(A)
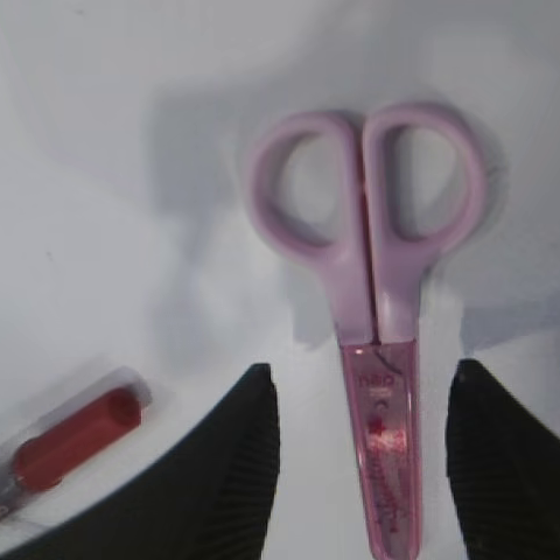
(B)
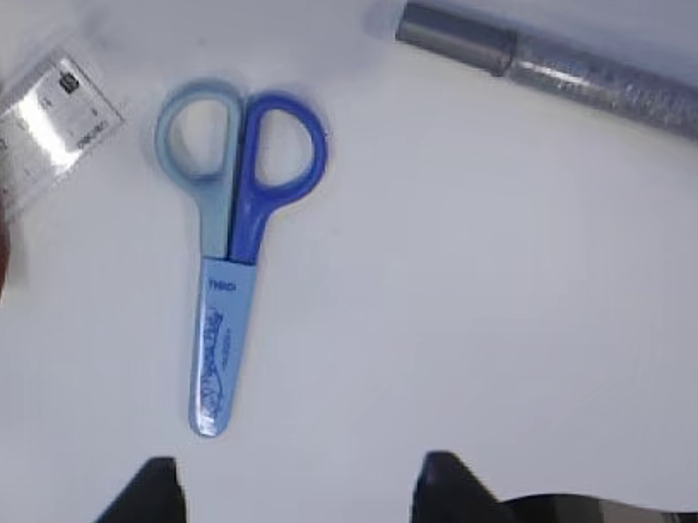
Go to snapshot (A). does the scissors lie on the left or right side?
Right.
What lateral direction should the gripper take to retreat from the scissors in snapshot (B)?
Right.
